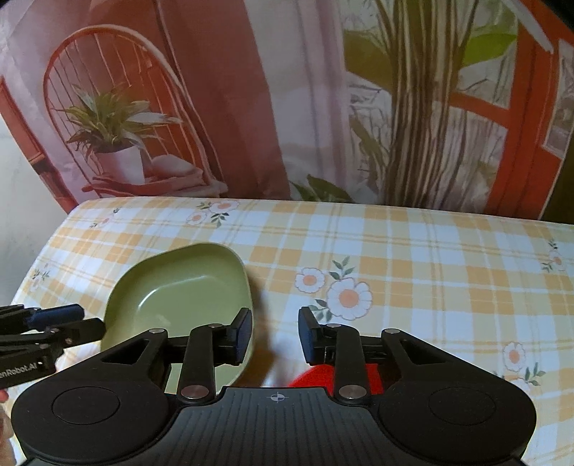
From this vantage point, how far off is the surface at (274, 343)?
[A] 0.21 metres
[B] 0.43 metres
[A]
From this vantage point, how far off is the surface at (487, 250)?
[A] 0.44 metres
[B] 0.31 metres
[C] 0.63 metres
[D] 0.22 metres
[D]
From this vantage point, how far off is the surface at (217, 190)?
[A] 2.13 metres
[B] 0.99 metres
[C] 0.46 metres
[C]
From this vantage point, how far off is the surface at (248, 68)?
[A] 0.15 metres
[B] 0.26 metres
[B]
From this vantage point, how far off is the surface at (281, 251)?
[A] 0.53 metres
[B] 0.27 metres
[B]
